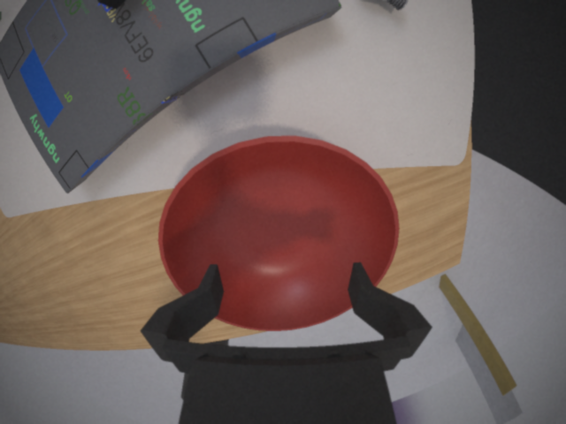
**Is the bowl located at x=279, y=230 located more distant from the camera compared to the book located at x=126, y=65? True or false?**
True.

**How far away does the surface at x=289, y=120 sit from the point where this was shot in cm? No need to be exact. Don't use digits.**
Sixteen centimetres.

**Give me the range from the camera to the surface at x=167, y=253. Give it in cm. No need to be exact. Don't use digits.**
Fifteen centimetres.

